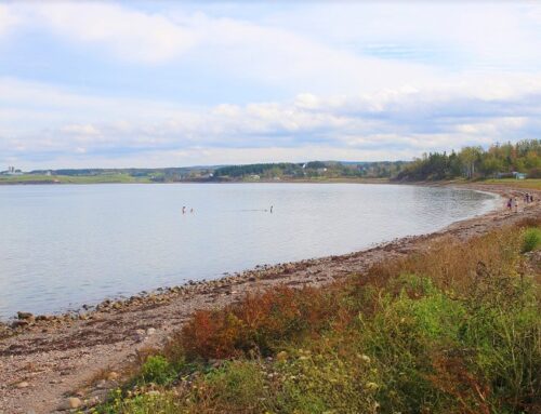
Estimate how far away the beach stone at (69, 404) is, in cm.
904.7
